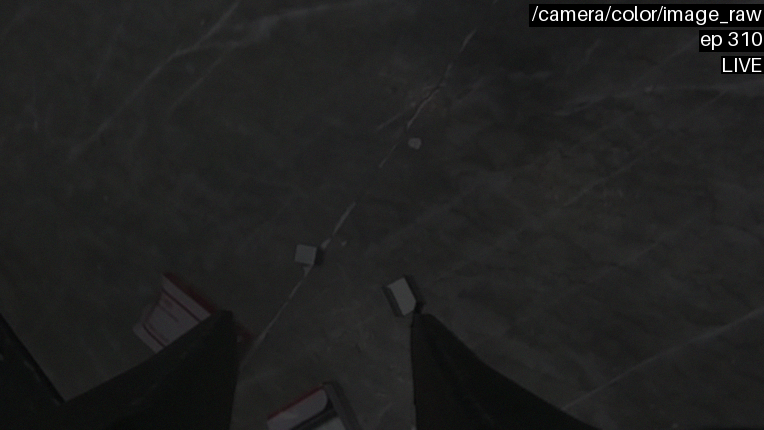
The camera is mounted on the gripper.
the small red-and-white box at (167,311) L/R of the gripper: left
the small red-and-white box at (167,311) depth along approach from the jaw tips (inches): 4.5
